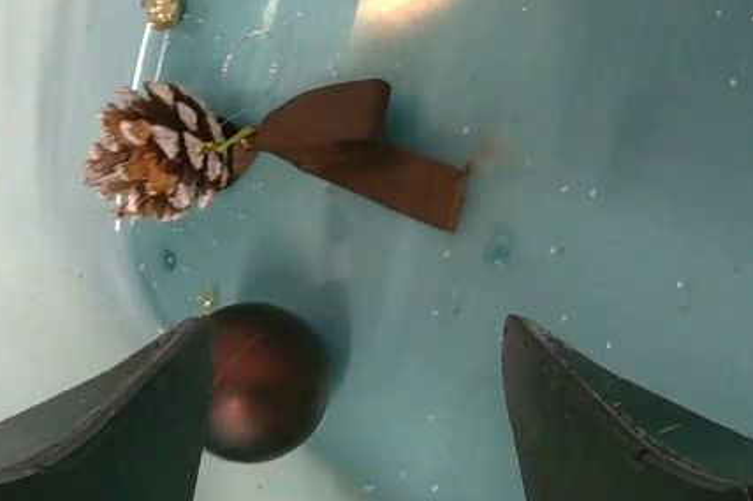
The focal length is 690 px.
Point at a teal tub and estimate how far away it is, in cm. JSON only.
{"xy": [671, 92], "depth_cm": 15.6}
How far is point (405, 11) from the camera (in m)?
0.193
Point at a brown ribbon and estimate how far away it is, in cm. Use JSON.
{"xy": [363, 145], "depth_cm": 19.1}
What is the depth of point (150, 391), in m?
0.106
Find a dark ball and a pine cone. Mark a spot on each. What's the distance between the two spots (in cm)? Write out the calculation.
Dark ball: pixel (257, 382), depth ~ 19.1 cm
Pine cone: pixel (160, 153), depth ~ 20.7 cm
Offset in the image plane ~ 7.3 cm
Depth offset = 20.7 - 19.1 = 1.6 cm
Distance = sqrt(offset in the image plane**2 + depth offset**2) = sqrt(7.3**2 + 1.6**2) = 7.5 cm
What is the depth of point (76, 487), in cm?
7.9
